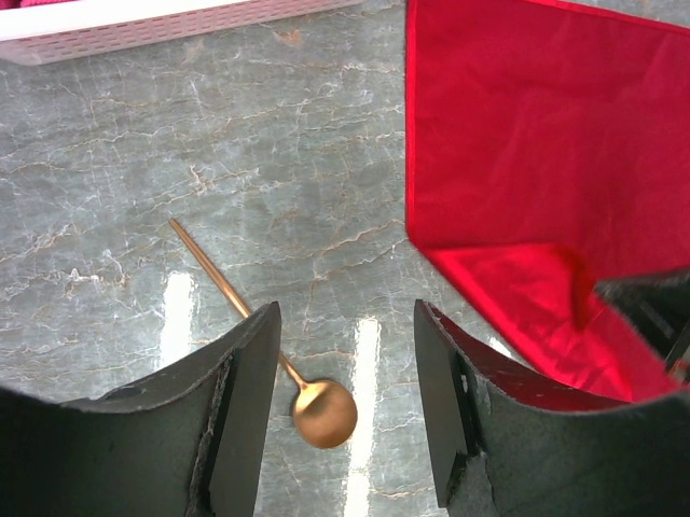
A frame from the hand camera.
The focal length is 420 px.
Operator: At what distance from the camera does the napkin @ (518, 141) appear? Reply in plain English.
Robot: The distance between the lens and the napkin @ (518, 141) is 39.5 cm.
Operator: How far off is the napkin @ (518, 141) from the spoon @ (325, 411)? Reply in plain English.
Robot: Between the spoon @ (325, 411) and the napkin @ (518, 141), the distance is 29.7 cm.
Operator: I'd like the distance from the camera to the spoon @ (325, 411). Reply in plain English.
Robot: The range from the camera to the spoon @ (325, 411) is 31.9 cm.
